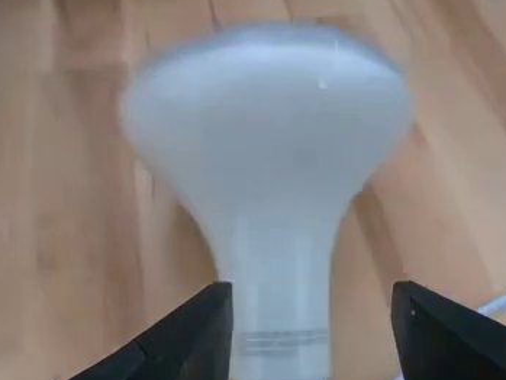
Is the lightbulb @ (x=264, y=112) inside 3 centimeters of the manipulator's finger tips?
No.
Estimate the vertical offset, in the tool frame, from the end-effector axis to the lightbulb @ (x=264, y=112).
Up by 3.9 centimeters.
